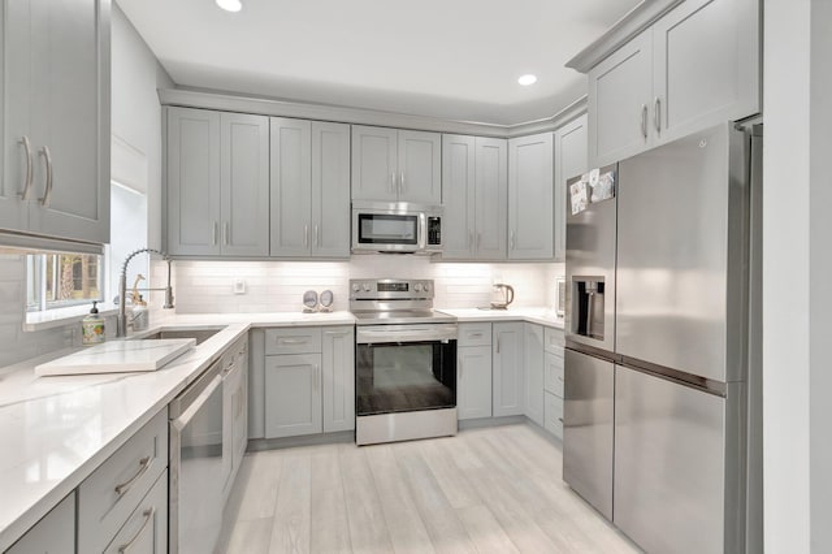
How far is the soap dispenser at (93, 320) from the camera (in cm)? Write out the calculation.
Edges: (94, 301), (94, 344)
Real size ~ 19.3 cm
Size in the image = 344 - 301 = 43 px
Focal length ~ 390 px
Depth = focal length * real size / size in the image = 390 * 19.3 / 43 = 175.0 cm
